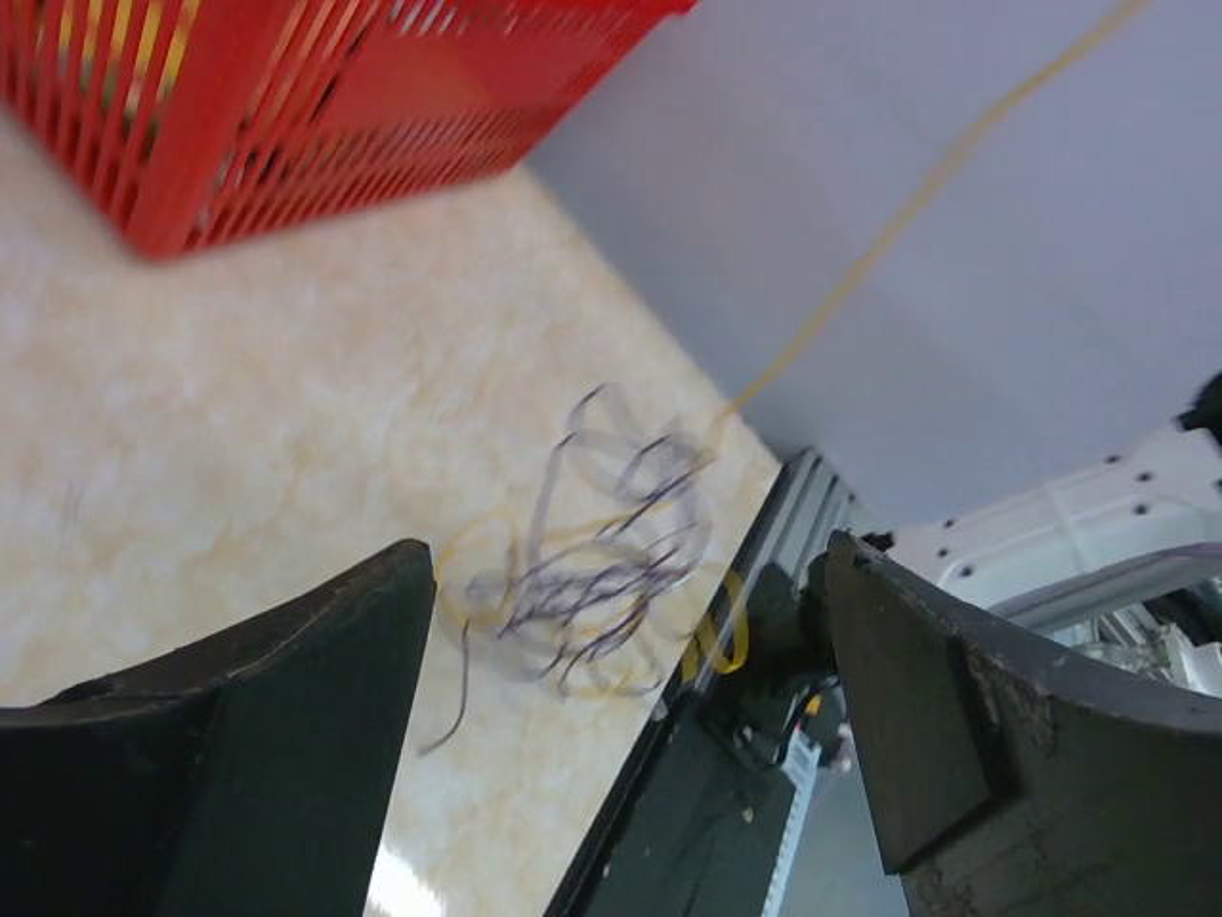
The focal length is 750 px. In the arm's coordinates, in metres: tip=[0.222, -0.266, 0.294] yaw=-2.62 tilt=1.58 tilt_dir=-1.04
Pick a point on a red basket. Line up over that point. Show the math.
Red basket: pixel (214, 123)
Going straight down, the gripper lands at: (229, 837)
Error right in the picture ≈ -0.134 m
Error up in the picture ≈ 0.256 m
Picture right, in the arm's axes = (cos(yaw), sin(yaw)) = (cos(-2.62), sin(-2.62)) = (-0.867, -0.498)
Picture up, in the arm's axes = (-sin(yaw), cos(yaw)) = (0.498, -0.867)
Move = error right * picture right + error up * picture up = -0.134 * (-0.867, -0.498) + 0.256 * (0.498, -0.867) = (0.244, -0.155) m
Target = tip + move = (0.222, -0.266) + (0.244, -0.155) = (0.466, -0.421) m
Length of the move = sqrt(0.244^2 + (-0.155)^2) = 0.289 m
Already lined up (within 0.02 m)? 0.289 >= 0.02, so no
